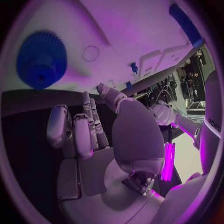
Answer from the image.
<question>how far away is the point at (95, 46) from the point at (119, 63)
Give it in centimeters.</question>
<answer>6.6cm</answer>
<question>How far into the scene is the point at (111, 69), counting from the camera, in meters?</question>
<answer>0.124m</answer>
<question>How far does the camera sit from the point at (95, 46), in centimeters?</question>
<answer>6.2cm</answer>
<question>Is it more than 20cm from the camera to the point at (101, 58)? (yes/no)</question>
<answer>no</answer>
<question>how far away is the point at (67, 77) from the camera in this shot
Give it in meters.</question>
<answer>0.087m</answer>
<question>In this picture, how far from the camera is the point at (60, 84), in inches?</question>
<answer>3.6in</answer>
